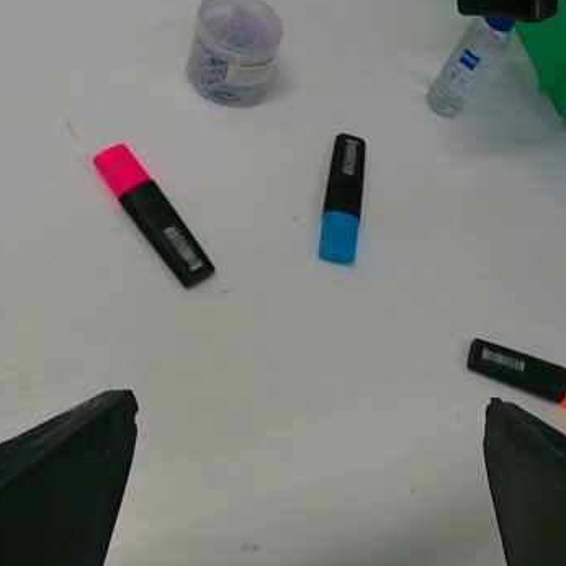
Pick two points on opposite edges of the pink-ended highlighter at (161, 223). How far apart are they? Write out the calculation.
Physical size ≈ 10.3 cm
Edge pixels: (107, 151), (202, 278)
Size in pixels = √((202 − 107)² + (278 − 151)²) = 159 px
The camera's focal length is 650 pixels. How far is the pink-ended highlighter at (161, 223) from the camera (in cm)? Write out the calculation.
Distance = focal length × physical size ÷ size in pixels = 650 × 10.3 ÷ 159 = 42.1 cm
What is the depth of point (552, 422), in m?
0.460
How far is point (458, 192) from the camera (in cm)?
50.6
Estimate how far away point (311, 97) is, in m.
0.496
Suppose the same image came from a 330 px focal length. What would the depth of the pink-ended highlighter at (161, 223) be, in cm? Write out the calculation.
Distance = focal length × physical size ÷ size in pixels = 330 × 10.3 ÷ 159 = 21.4 cm
